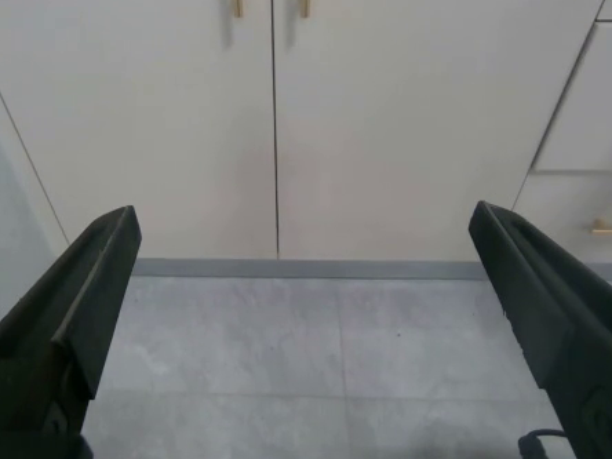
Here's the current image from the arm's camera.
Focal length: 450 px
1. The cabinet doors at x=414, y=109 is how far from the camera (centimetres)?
It's roughly 68.4 cm from the lens.
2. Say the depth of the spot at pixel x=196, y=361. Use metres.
Somewhere near 0.852 m.
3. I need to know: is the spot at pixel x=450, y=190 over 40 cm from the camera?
yes
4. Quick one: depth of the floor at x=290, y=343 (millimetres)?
I'd say 893 mm.
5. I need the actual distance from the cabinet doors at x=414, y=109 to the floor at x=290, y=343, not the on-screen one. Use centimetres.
About 49.9 cm, straight-line.
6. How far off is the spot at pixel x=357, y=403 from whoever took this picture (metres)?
The spot at pixel x=357, y=403 sits about 0.798 m away.
